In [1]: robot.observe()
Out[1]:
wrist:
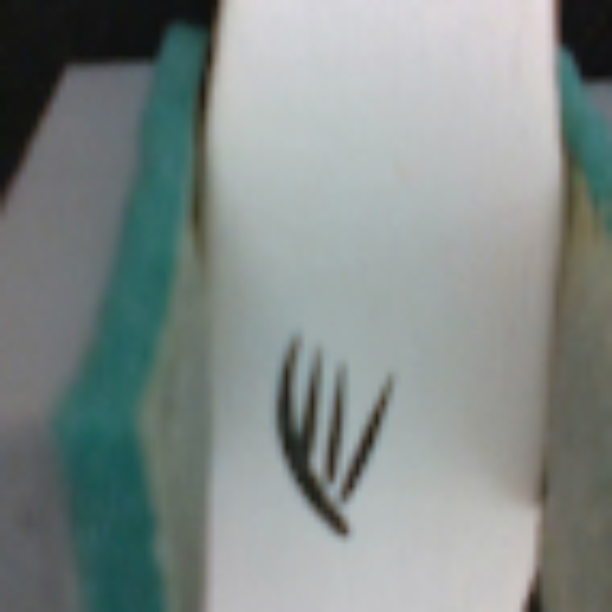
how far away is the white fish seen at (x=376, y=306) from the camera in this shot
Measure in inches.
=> 3 inches
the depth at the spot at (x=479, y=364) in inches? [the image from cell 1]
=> 3 inches
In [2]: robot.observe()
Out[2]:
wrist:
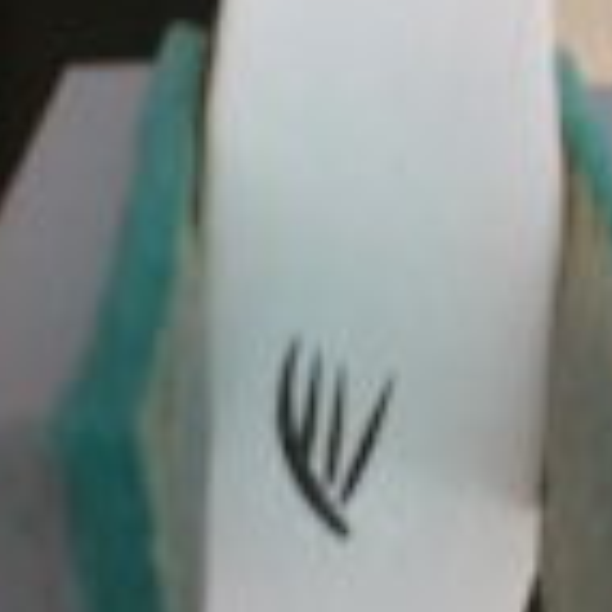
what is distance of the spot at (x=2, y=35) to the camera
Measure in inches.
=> 7 inches
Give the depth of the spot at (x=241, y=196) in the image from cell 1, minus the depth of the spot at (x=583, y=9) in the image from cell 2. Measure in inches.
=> -5 inches
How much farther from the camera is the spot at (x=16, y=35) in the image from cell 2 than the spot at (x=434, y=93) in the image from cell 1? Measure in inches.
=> 5 inches
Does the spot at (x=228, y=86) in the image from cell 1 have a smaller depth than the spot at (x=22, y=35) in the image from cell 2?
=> yes
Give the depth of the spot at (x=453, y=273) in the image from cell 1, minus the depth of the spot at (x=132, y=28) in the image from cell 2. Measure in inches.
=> -5 inches
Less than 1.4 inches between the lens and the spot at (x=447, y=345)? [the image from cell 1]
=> no
